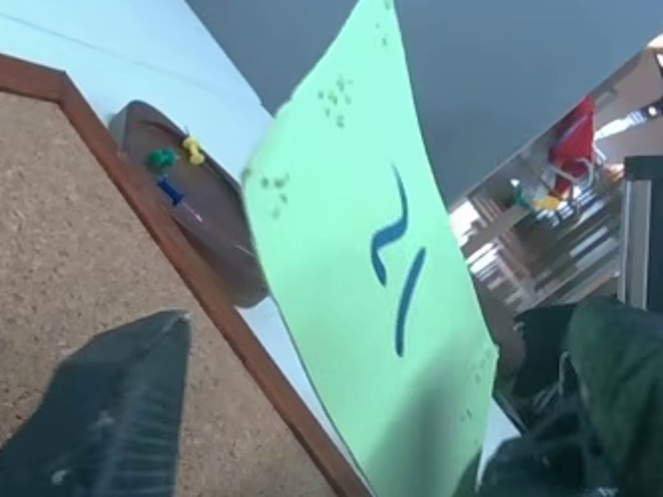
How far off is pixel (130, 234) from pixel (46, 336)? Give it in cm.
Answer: 8 centimeters.
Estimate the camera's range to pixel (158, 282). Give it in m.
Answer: 0.26 meters.
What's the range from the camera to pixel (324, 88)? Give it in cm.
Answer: 10 centimeters.
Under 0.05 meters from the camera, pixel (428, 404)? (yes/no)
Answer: No.
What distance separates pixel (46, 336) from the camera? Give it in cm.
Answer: 19 centimeters.
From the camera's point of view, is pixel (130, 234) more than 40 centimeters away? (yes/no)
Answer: No.
